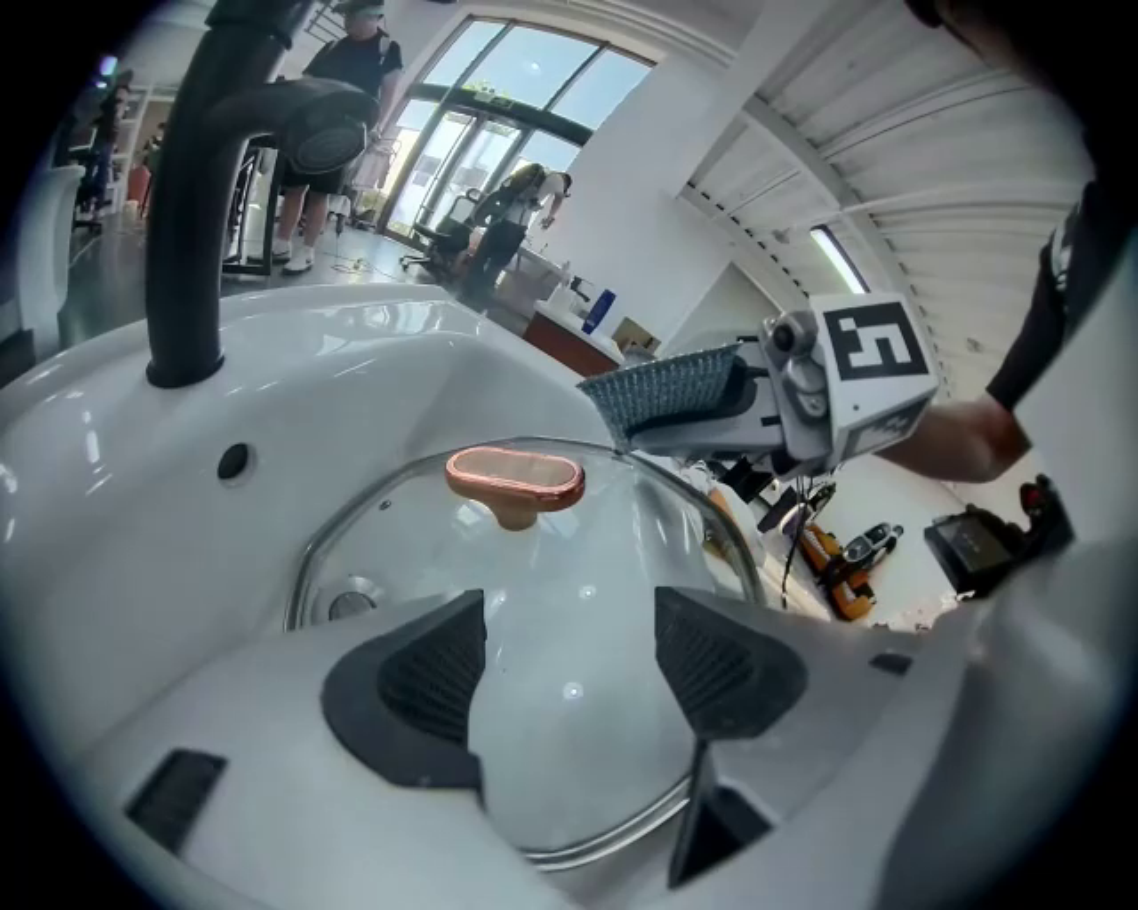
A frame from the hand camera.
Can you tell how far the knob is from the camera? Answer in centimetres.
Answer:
12.3 centimeters.
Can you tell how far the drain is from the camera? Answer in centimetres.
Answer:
14.5 centimeters.
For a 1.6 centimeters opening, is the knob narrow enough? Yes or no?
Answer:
No.
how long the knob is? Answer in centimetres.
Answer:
6.5 centimeters.
